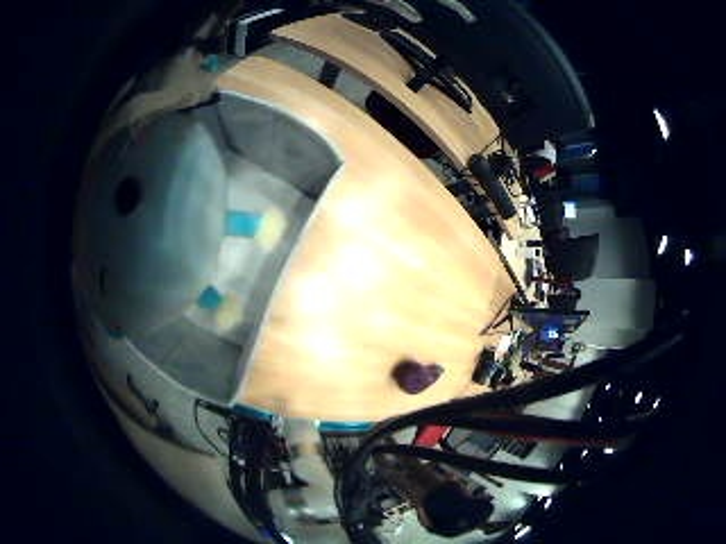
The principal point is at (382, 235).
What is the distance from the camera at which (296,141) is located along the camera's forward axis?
0.180m

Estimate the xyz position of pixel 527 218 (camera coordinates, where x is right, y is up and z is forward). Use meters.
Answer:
(1.164, 0.238, 1.047)

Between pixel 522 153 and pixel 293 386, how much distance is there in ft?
7.612

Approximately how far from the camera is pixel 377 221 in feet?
1.251

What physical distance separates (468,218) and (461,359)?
21.28 inches

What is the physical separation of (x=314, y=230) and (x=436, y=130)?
0.427 meters

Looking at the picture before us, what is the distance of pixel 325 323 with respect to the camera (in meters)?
0.318

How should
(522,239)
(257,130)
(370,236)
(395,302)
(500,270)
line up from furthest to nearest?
(522,239) > (500,270) > (395,302) > (370,236) > (257,130)

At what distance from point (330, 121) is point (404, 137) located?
59.4 cm

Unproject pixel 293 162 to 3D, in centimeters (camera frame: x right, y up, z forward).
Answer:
(-12.8, 13.0, 21.9)

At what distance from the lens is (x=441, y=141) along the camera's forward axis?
0.421m

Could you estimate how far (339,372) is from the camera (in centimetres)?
32.4

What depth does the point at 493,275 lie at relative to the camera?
0.655m

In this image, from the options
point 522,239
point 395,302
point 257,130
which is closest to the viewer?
point 257,130

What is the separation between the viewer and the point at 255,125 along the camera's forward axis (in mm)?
161

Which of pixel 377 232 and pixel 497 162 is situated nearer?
pixel 377 232

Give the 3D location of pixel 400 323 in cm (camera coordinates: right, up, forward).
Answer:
(5.3, -18.7, 40.6)

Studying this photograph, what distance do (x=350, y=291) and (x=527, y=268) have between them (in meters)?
1.436

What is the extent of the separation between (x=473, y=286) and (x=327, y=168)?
1.970 ft

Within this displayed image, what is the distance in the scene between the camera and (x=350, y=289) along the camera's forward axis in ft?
1.137

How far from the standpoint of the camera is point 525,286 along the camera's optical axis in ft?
3.441

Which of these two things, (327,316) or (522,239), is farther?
(522,239)

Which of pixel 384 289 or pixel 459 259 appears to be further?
pixel 459 259
